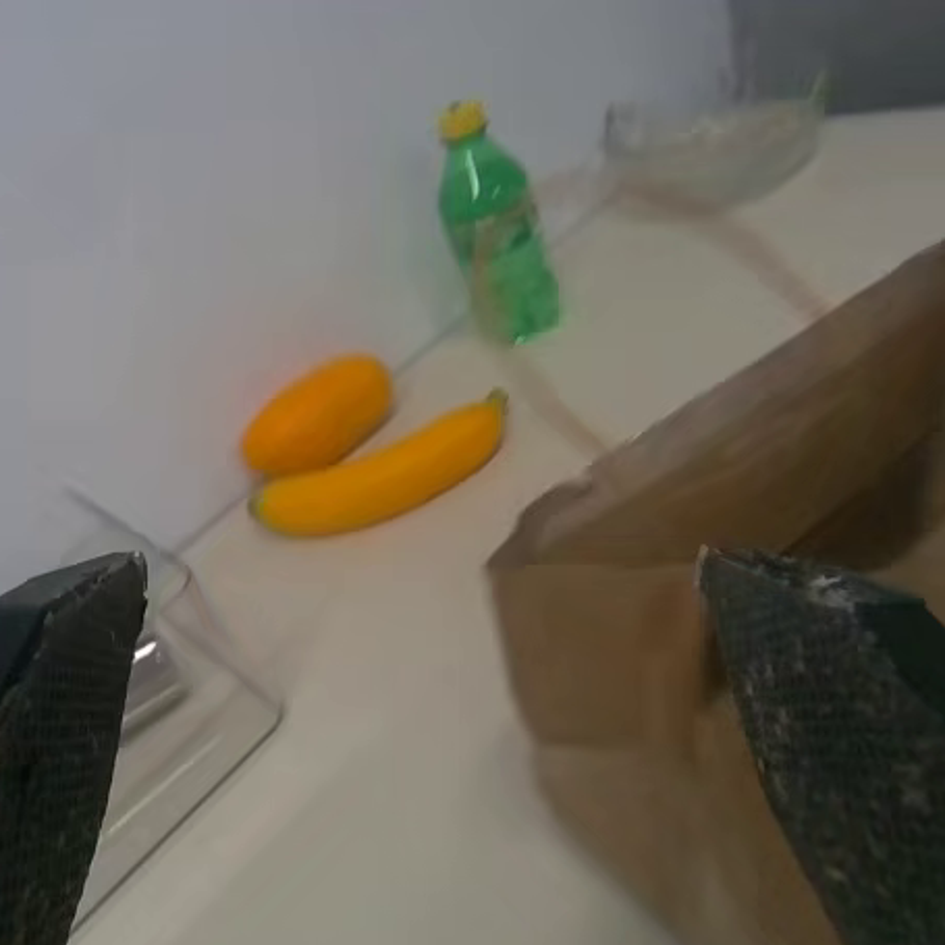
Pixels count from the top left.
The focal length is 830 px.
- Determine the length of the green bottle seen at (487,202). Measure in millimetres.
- 163 millimetres
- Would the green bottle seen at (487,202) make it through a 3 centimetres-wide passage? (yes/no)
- No
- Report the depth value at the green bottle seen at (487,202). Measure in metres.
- 0.538 metres
